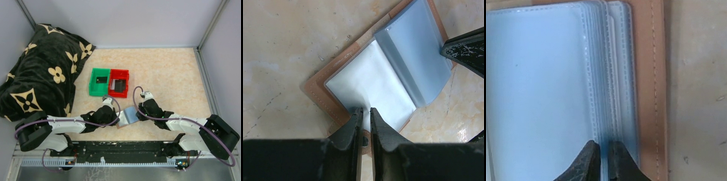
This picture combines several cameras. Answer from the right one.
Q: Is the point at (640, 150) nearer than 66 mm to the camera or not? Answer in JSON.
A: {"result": false}
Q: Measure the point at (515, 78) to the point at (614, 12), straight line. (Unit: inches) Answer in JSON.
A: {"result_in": 2}
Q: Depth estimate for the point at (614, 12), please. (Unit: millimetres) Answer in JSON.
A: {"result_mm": 151}
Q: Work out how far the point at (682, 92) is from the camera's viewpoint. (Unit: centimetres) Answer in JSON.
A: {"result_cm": 15}
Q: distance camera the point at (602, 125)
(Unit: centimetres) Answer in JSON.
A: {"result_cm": 15}
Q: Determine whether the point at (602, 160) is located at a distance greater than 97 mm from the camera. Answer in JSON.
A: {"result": true}
